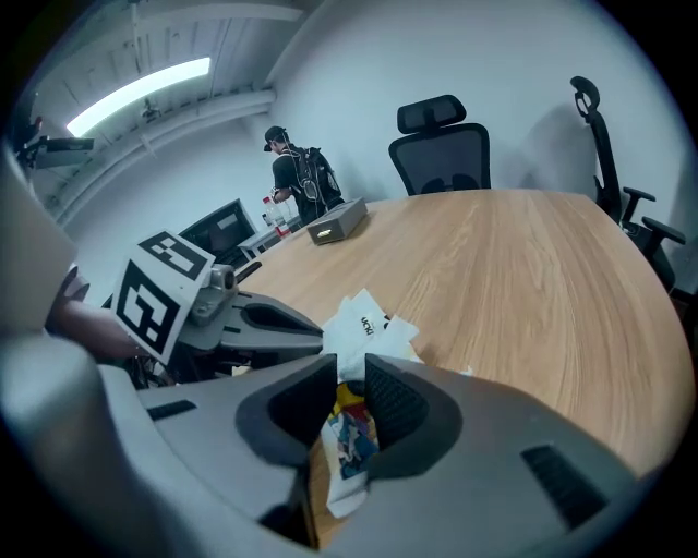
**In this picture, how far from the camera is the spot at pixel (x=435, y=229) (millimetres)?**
327 mm.

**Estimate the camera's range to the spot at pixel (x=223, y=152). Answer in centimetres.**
178.0 cm.

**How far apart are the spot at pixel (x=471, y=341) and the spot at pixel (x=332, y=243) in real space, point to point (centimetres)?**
42.8 cm.

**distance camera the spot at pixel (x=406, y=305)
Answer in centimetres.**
19.7 cm.

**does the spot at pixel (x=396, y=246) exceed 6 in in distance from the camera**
Yep.

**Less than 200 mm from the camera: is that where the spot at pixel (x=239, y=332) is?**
Yep.

